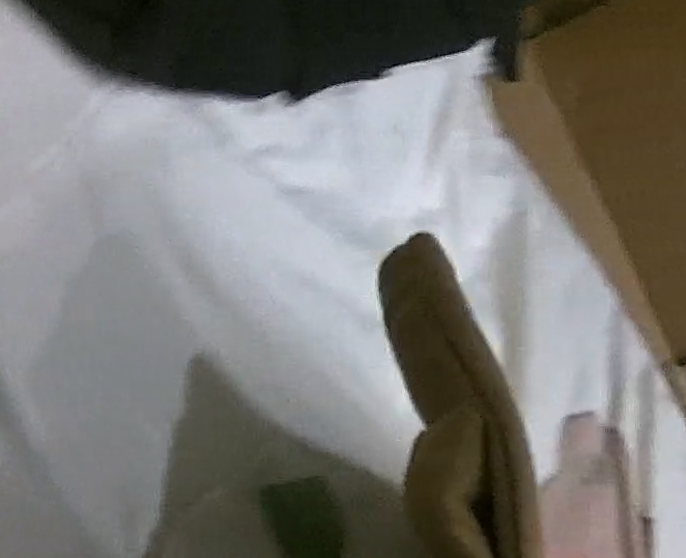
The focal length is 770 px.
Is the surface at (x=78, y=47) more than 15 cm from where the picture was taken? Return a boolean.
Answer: True
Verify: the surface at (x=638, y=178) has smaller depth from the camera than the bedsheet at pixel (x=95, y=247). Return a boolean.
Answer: False
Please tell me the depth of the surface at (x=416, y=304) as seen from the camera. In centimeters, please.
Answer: 15.5 cm
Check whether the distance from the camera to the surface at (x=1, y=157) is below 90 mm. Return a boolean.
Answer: False
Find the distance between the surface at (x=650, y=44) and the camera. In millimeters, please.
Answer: 511 mm
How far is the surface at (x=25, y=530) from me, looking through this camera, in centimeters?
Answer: 19.5 cm
